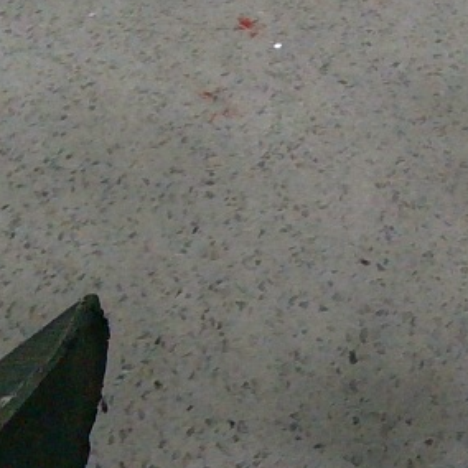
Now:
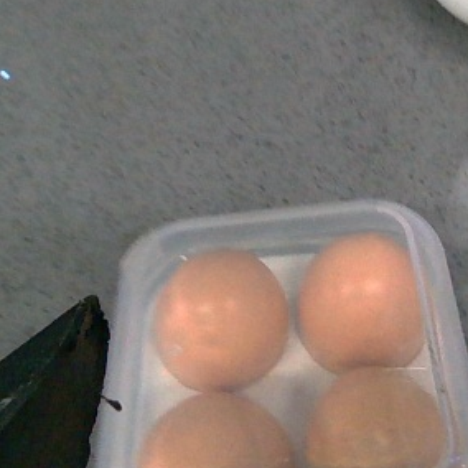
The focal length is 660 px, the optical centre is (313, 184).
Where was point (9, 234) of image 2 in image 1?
[393, 143]
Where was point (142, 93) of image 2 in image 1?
out of view
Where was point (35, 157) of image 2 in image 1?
[410, 66]
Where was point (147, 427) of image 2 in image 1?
out of view
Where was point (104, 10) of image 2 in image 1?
out of view
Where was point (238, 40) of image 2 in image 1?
out of view
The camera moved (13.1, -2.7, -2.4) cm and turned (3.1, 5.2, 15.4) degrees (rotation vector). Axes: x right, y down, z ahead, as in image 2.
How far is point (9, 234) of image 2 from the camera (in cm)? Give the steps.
Match in image 1: (393, 143)
Lens distortion: small
Without the rotation = (393, 143) rotated by (-3.1, -5.2, -15.4) degrees = (324, 167)
Disparity in x = 324 - 9 = 315 px
Pixels from centre = 324 - 313 = 11 px
Depth = (focal length * move right - pixels from centre * move ahead) / disparity = (660 * 13.1 - 11 * (-2.4)) / 315 = (8646 - (-26.4)) / 315 = 8672.4 / 315 = 27.5 cm
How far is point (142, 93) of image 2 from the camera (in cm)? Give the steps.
Match in image 1: out of view, so can't triangulate
Depth: about 33.0 cm
